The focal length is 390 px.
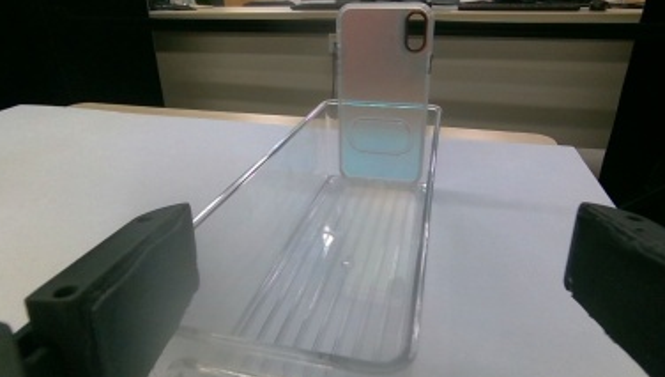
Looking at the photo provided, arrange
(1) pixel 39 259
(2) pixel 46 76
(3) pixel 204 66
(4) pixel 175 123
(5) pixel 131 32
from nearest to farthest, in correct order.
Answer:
1. (1) pixel 39 259
2. (4) pixel 175 123
3. (2) pixel 46 76
4. (5) pixel 131 32
5. (3) pixel 204 66

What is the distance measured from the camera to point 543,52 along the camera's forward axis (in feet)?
4.44

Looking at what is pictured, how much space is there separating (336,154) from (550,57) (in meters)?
1.35

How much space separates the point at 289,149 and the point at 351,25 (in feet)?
0.38

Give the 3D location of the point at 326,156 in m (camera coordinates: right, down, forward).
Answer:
(-0.005, -0.028, 0.345)

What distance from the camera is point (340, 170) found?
0.36m

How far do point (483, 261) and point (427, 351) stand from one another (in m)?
0.09

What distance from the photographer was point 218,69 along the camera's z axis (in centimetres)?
165.9

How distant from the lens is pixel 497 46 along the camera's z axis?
138.0cm

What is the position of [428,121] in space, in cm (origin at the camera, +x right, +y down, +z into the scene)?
(8.1, -5.6, 31.8)

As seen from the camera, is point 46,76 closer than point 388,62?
No

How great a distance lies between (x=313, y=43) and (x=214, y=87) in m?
0.49

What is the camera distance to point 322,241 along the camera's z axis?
0.28 meters

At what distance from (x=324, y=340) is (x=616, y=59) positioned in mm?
1591

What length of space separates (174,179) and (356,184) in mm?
175

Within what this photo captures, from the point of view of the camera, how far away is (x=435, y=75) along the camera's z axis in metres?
1.48

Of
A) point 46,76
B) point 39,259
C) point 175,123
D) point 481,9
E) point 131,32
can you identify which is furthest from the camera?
point 481,9

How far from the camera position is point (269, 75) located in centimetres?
161.5

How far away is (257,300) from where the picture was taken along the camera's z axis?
22.6 cm

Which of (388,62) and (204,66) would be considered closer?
(388,62)

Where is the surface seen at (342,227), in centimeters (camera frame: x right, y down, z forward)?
(0.8, 2.9, 28.9)

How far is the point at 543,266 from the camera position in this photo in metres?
0.24
